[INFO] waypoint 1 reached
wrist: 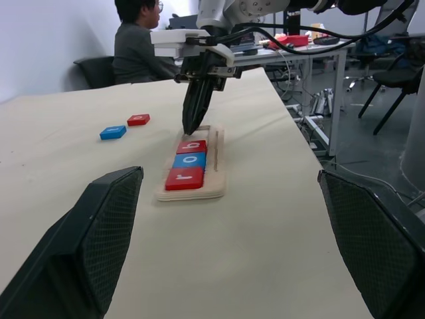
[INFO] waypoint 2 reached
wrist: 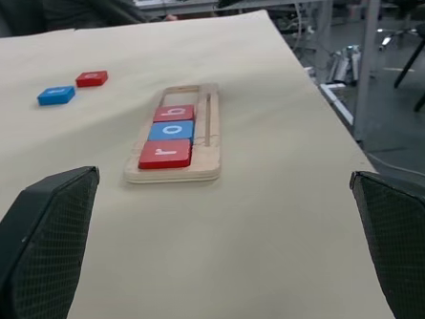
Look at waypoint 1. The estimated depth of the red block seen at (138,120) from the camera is 0.427 m.
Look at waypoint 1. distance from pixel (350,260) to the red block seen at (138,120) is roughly 0.395 m
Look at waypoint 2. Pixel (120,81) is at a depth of 0.426 m.
